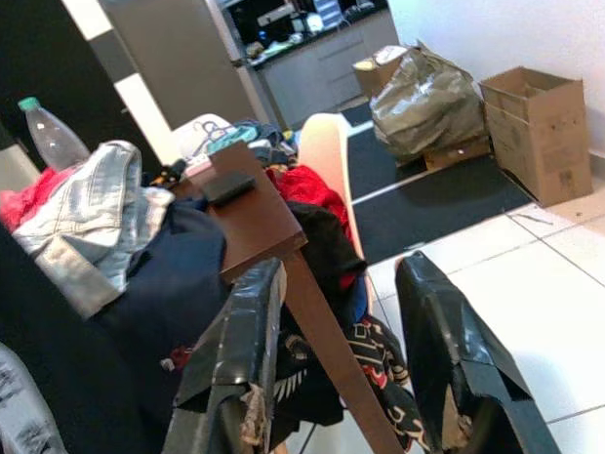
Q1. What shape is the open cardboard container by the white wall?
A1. It is a boxy, rectangular shape with an open top.

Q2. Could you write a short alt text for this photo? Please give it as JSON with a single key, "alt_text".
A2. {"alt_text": "A tilted view past a gripper of a cluttered room with piled clothes, a brown wooden piece of furniture, cardboard boxes and a white tiled floor."}

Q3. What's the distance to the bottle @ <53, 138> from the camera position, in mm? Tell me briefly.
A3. The depth at the bottle @ <53, 138> is 826 mm.

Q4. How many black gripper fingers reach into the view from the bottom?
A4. Two gripper fingers

